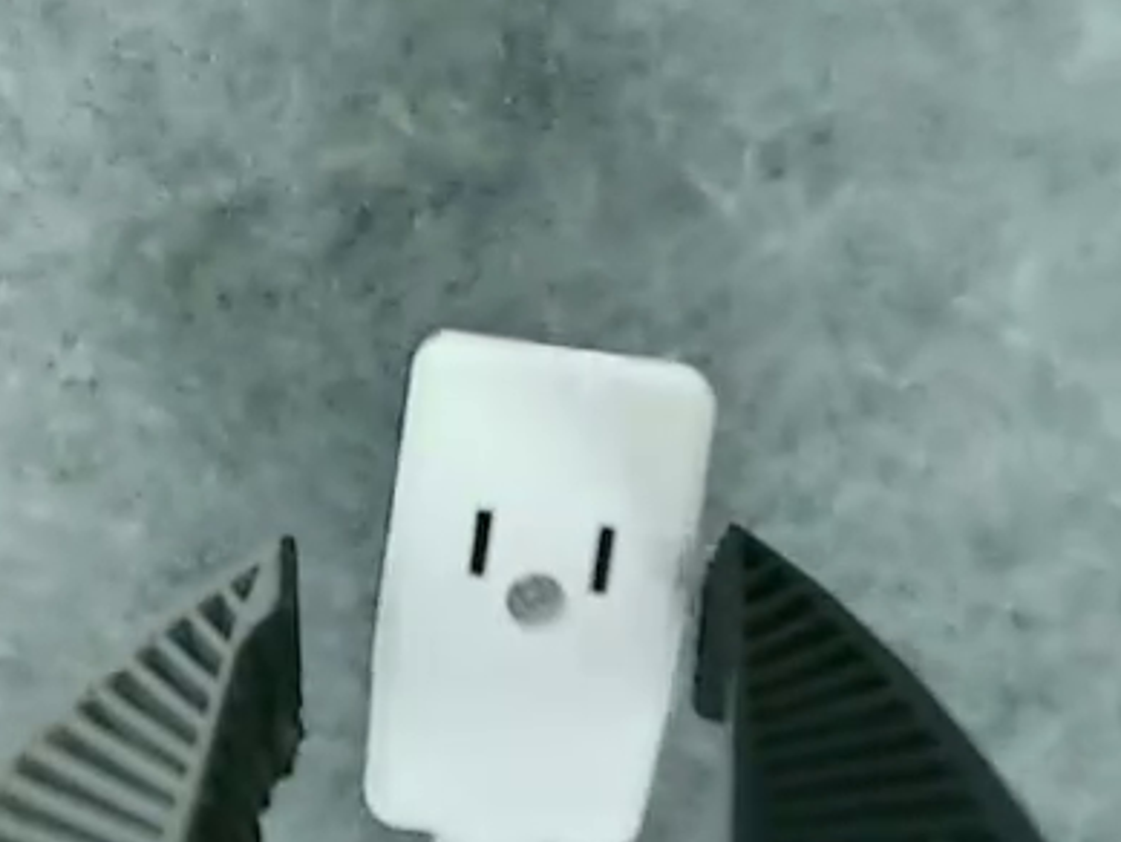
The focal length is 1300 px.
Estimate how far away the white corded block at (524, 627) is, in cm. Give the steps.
True size ≈ 2.9 cm
Edges: (377, 607), (677, 649)
Size in pixels = √((677 - 377)² + (649 - 607)²) = 303 px
Depth = focal length × true size / size in pixels = 1300 × 2.9 / 303 = 12.4 cm
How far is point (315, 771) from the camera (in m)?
0.138
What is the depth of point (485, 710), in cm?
12.6
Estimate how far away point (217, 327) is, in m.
0.129
